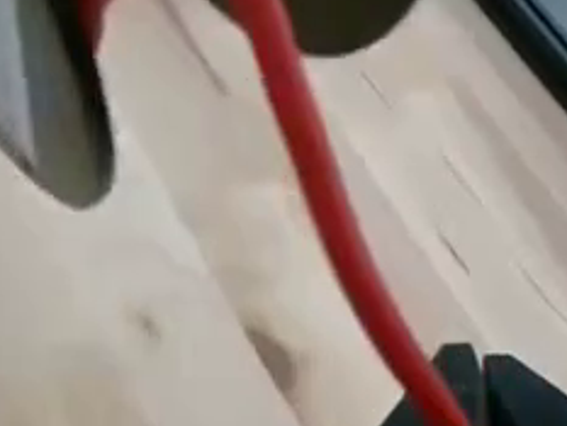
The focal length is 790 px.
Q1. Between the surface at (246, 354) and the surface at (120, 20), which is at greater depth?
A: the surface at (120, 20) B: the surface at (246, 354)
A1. A: the surface at (120, 20)

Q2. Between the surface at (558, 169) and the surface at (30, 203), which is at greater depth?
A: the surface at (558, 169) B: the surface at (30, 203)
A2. A: the surface at (558, 169)

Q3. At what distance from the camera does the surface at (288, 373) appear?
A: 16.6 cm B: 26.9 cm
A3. B: 26.9 cm

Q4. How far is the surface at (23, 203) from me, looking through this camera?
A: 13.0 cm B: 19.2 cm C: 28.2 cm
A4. C: 28.2 cm

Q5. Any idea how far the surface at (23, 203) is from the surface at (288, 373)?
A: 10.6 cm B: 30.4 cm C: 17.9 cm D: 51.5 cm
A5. A: 10.6 cm

